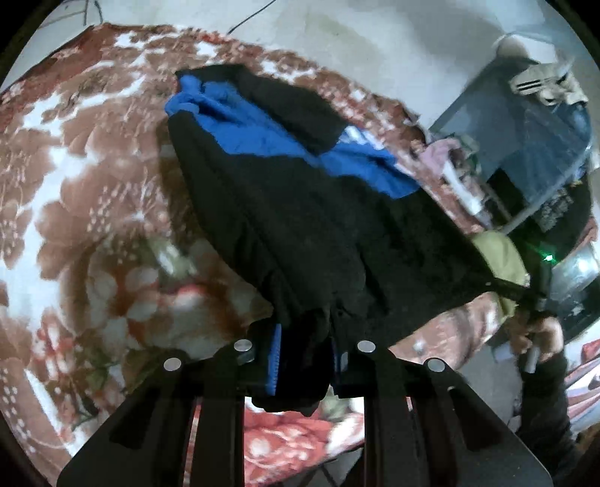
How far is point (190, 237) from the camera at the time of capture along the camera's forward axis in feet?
0.584

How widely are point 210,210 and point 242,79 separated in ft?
1.402

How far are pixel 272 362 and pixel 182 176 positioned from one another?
21.6 centimetres

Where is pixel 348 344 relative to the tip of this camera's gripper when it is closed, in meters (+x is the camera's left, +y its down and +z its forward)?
(-0.017, 0.003, -0.048)

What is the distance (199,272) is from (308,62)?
1.078m

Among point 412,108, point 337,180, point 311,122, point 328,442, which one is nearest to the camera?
point 328,442

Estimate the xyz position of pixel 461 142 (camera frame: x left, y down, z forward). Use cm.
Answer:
(-110.5, -73.6, 121.3)

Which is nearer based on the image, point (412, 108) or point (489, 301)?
point (489, 301)

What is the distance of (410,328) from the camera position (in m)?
0.246

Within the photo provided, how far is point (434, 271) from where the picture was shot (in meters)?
0.320

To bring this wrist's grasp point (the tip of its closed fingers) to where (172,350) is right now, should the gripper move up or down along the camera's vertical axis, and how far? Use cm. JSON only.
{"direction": "down", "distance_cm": 3.2}

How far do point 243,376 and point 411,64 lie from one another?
1470 mm

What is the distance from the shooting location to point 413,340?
0.250m

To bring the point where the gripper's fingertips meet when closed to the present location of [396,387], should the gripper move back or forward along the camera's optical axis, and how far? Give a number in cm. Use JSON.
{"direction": "back", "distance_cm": 7.4}

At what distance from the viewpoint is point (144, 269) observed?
0.463ft

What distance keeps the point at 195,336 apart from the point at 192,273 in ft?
0.162

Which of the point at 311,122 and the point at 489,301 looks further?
the point at 489,301

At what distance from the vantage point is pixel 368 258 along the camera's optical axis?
0.918 feet

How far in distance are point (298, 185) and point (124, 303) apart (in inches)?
9.37

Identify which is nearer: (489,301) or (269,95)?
(269,95)

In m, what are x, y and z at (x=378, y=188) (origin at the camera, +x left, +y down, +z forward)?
(-0.149, -0.118, 0.434)

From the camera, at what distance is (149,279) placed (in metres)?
0.139

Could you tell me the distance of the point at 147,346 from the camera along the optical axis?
4.46 inches

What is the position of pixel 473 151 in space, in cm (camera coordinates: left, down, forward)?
(-115.9, -65.1, 115.9)

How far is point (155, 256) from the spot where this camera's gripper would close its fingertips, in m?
0.120

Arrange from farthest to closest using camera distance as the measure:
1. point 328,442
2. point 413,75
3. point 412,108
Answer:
point 412,108 > point 413,75 > point 328,442

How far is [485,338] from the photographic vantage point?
438 mm
